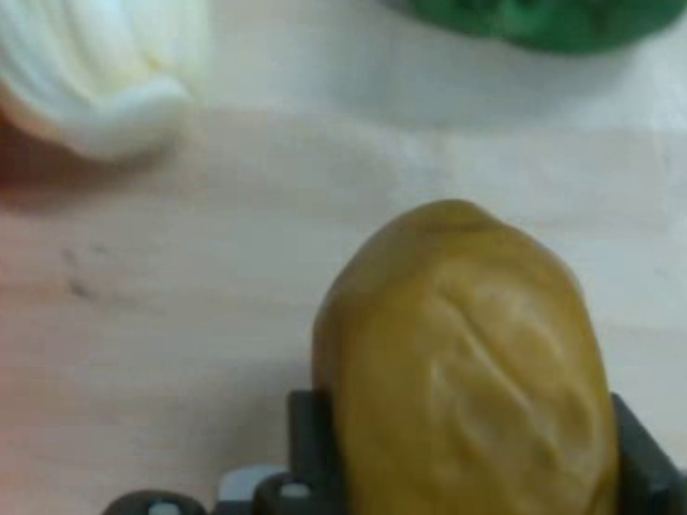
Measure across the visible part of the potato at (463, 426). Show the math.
Physical size ≈ 3.9 cm
Endpoints: (340, 462), (608, 385)
Size in the image = √((608 - 340)² + (462 - 385)²) = 279 px
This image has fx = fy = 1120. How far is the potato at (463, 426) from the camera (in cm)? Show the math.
Depth = focal length × physical size / size in the image = 1120 × 3.9 / 279 = 15.7 cm
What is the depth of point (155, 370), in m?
0.266
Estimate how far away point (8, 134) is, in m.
0.277
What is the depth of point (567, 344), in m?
0.157
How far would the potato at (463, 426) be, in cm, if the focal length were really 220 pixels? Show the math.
Depth = focal length × physical size / size in the image = 220 × 3.9 / 279 = 3.1 cm
